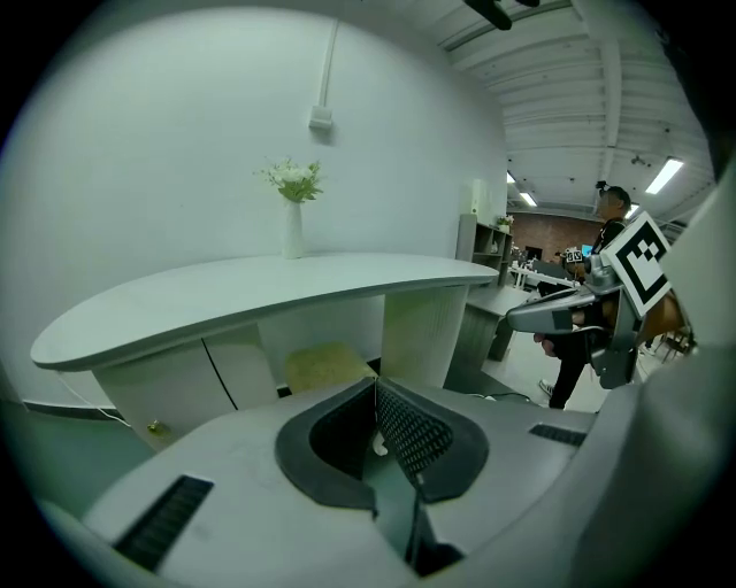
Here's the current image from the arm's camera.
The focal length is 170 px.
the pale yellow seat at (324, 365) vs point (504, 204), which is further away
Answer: point (504, 204)
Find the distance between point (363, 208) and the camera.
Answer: 71.3 cm
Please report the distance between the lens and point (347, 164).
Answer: 61.8 cm
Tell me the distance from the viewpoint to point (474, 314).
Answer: 108.3 cm
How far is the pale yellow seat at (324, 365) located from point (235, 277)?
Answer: 38.5 cm
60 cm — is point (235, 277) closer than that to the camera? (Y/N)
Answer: Y
